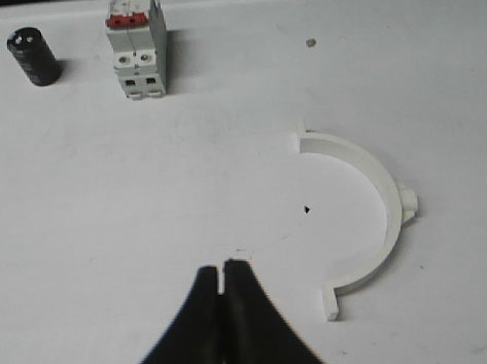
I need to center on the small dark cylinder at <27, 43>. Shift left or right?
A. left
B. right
A. left
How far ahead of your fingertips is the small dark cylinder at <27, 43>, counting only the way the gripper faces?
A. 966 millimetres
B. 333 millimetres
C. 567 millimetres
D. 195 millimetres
B. 333 millimetres
